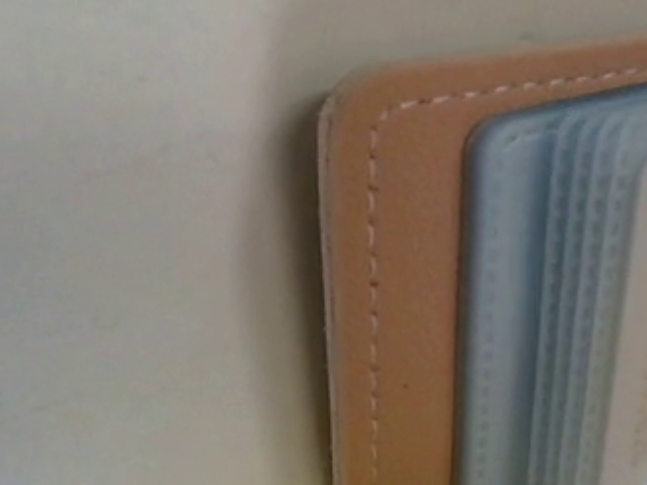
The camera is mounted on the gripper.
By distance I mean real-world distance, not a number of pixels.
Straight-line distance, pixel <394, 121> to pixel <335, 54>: 0.7 cm.
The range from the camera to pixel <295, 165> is 6.7 cm.
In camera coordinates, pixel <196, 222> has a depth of 6.5 cm.
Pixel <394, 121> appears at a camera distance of 6.4 cm.
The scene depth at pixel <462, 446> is 7.8 cm.
